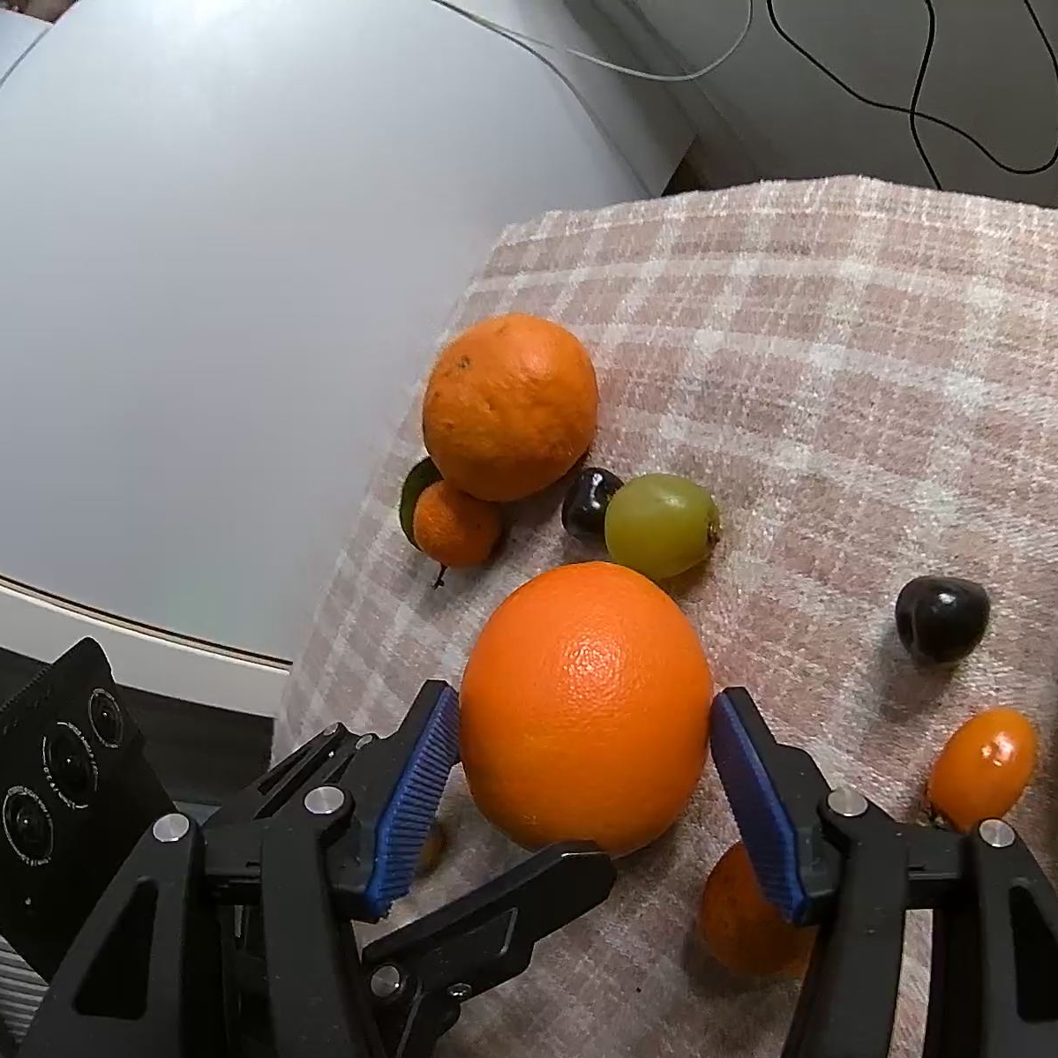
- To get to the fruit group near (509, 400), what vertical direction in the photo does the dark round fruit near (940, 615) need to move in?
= up
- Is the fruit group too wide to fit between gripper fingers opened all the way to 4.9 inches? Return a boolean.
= false
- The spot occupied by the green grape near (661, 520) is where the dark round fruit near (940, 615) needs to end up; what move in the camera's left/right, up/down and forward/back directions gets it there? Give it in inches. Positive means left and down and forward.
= 2.2, -0.9, 2.1
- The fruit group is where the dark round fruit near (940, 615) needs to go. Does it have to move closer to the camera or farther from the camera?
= farther
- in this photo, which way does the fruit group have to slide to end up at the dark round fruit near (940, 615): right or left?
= right
